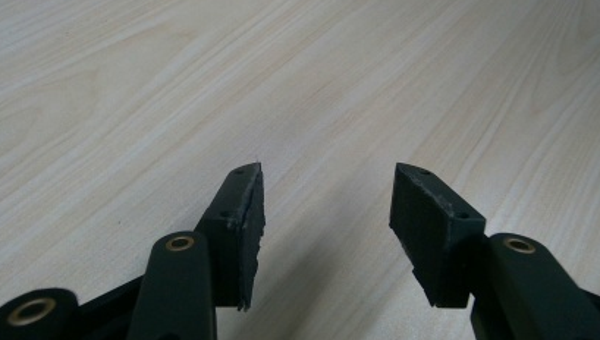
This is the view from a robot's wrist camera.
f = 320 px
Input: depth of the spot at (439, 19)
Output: About 19.9 cm
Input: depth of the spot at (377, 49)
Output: About 18.4 cm
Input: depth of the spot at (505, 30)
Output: About 20.1 cm
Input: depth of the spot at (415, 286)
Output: About 13.1 cm
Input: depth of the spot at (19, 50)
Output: About 16.2 cm
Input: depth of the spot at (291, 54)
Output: About 17.7 cm
